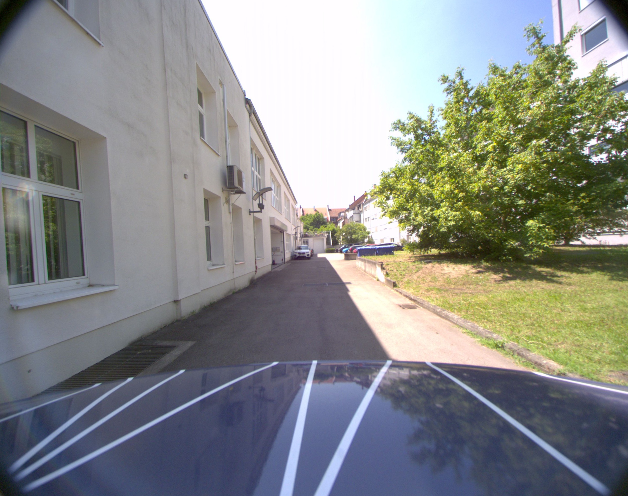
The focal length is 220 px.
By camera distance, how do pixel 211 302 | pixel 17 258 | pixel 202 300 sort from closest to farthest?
1. pixel 17 258
2. pixel 202 300
3. pixel 211 302

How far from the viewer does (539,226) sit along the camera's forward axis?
22.3 ft

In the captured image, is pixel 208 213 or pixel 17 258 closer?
pixel 17 258

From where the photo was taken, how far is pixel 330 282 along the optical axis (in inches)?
405

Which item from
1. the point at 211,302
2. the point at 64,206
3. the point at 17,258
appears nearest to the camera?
the point at 17,258

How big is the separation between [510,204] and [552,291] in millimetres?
3166

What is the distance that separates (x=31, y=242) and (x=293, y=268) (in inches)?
594

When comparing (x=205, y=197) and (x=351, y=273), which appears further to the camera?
(x=351, y=273)

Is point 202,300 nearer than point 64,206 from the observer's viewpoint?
No

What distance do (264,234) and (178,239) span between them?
8.69 meters

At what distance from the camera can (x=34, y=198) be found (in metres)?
2.80

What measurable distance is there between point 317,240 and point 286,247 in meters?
29.6

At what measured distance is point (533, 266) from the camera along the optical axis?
7180 millimetres

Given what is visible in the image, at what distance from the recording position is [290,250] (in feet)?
90.1

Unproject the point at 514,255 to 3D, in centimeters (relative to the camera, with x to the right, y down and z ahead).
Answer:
(671, 19, 744)

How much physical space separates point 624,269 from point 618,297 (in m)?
2.90

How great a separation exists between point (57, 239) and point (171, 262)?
1.62m

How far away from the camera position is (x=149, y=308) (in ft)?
13.5

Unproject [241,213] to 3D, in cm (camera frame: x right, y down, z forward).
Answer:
(-309, -155, 928)

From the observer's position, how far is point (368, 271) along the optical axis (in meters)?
11.3

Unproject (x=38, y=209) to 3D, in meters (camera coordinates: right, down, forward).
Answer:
(-3.66, -0.54, 2.92)

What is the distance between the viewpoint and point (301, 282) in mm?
10715

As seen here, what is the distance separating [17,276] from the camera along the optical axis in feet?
8.55
